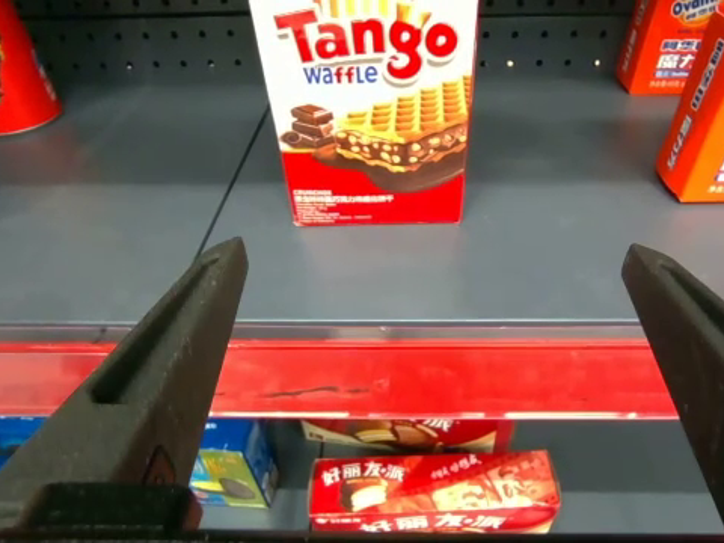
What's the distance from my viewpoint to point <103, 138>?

396 mm

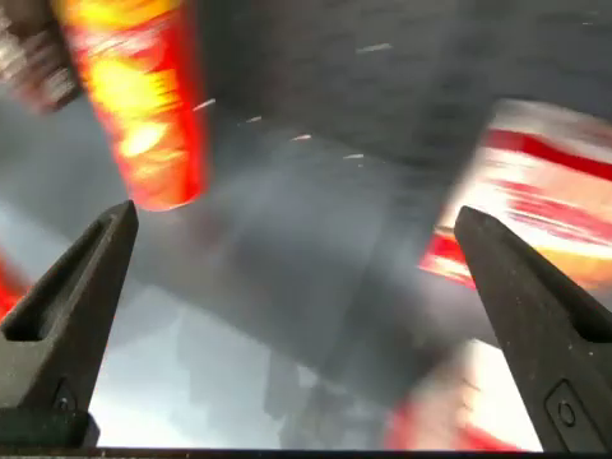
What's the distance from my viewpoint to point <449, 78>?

309 mm

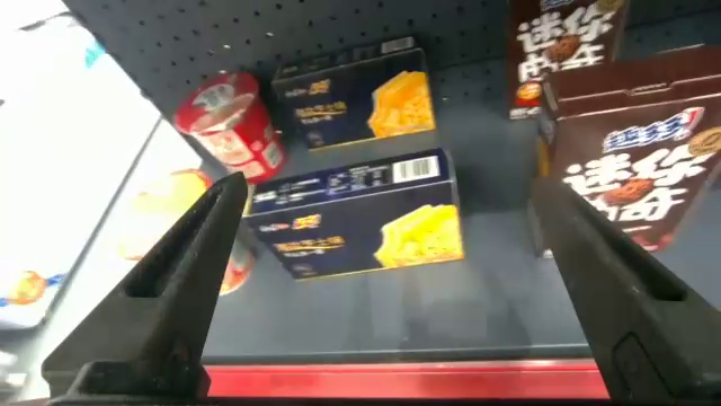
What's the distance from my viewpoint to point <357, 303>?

325 mm

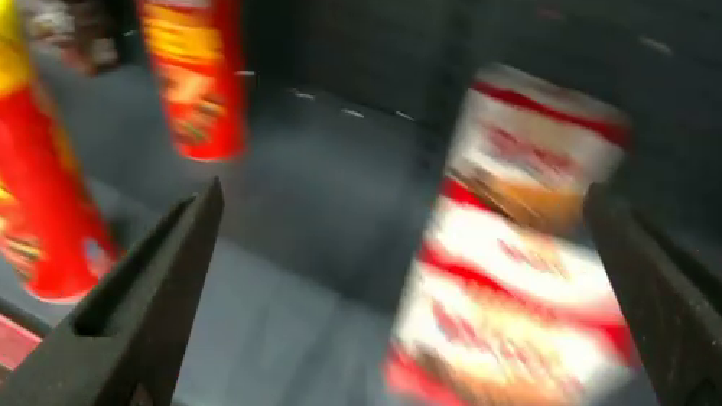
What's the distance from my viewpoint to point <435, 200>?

441 mm

